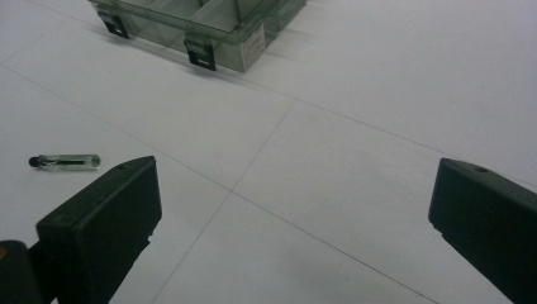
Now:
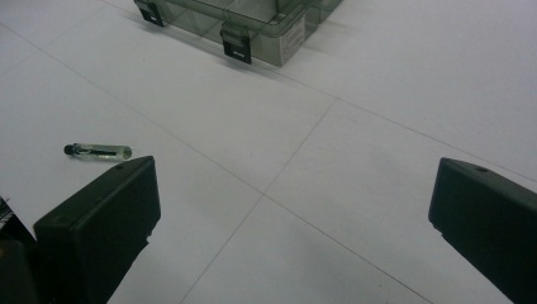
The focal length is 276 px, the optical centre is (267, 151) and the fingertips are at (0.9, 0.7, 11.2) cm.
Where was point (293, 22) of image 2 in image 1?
[252, 30]
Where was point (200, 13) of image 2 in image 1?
[164, 24]
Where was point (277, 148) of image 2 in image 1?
[243, 148]
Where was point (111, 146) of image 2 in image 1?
[79, 156]
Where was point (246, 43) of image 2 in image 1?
[209, 52]
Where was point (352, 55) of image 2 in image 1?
[310, 59]
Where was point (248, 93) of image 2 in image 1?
[214, 98]
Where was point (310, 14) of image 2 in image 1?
[269, 23]
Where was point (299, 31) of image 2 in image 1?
[259, 38]
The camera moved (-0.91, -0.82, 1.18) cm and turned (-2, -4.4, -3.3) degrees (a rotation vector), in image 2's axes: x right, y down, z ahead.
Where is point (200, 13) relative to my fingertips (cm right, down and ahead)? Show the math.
Match in image 1: (164, 24)
Lens distortion: small
Without the rotation = (164, 24) rotated by (2, 4.4, 3.3) degrees = (194, 10)
Parallax in x = 194 - 200 = -6 px, too small to triangulate
Depth ≈ 23.1 cm
Right of the camera ≈ -5.7 cm
Down from the camera ≈ -11.7 cm
From the fingertips = (right, down, depth) - fingertips = (-5.7, -11.7, 23.1) - (0.9, 0.7, 11.2) = (-6.6, -12.4, 11.9) cm
Would the fingertips close on that exact spot? no
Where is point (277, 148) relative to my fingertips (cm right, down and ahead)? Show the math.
Match in image 1: (243, 148)
Lens distortion: small, but the shift is too small to rely on once the turn is undone
Depth ≈ 19.2 cm
Right of the camera = (x - centre x) · depth / focal length = (277 - 267) · 19.2 / 276 = 0.7 cm
Down from the camera = (y - centre y) · depth / focal length = (148 - 151) · 19.2 / 276 = -0.2 cm
From the fingertips = (right, down, depth) - fingertips = (0.7, -0.2, 19.2) - (0.9, 0.7, 11.2) = (-0.2, -0.9, 8.0) cm
Would the fingertips close on that exact spot? no
